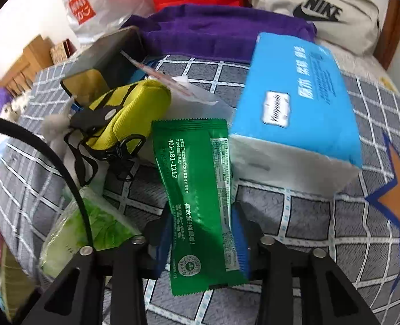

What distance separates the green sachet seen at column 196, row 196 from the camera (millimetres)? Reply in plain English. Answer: I'd estimate 110mm.
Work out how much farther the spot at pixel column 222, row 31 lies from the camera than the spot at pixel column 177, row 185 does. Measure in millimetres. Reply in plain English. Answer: The gap is 148mm.
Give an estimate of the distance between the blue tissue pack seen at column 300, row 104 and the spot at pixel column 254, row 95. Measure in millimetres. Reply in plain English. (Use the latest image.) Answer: approx 30mm
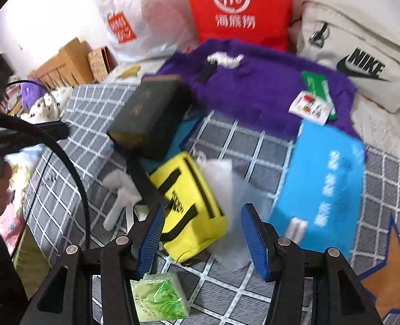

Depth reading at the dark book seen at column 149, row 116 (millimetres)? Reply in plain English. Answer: Looks like 212mm.
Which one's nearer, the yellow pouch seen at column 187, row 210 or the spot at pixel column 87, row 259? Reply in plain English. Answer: That would be the spot at pixel column 87, row 259.
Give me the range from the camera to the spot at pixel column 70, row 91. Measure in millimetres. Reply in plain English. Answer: Looks like 930mm.
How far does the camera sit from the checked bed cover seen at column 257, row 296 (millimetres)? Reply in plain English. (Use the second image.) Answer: Close to 138mm.
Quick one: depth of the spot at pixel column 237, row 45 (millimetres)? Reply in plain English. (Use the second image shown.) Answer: Around 338mm.
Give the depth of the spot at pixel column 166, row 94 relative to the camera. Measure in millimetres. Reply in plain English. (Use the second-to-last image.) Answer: It's about 110mm away.
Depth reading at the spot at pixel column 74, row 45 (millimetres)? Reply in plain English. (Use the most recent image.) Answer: Its depth is about 579mm.
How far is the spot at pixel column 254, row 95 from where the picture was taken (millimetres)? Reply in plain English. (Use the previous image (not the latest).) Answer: Roughly 103mm.
